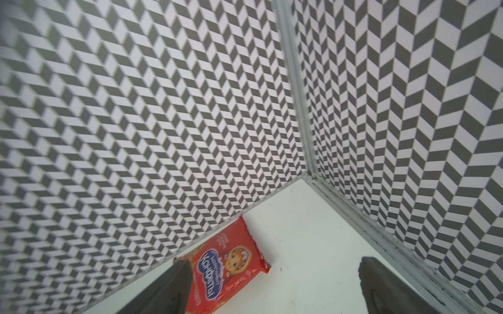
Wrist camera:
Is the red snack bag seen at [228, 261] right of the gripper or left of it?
left

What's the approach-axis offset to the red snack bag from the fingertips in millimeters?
236

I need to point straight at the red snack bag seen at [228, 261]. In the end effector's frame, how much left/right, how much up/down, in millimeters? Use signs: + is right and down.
-86, 325

